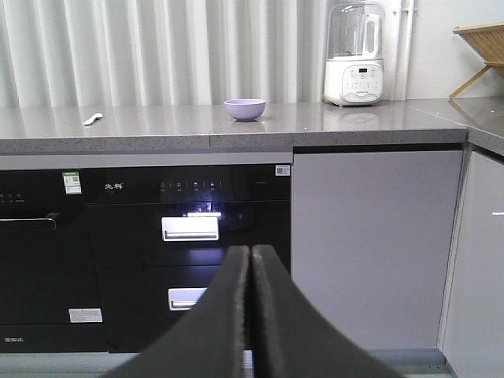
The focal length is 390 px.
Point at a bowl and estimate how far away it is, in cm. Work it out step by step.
Location: (244, 109)
Edges: (226, 110), (263, 110)
Size in the image = 263 - 226 = 37 px
Actual size ≈ 11.8 cm
Distance from the camera = focal length × actual size / size in the image = 390 × 11.8 / 37 = 124.4 cm
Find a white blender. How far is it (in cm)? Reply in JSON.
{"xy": [354, 61], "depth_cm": 141.3}
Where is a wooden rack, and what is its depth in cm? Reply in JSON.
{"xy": [485, 38], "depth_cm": 138.1}
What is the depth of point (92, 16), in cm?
160.9
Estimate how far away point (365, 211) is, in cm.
112.4
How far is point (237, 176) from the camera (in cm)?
110.3
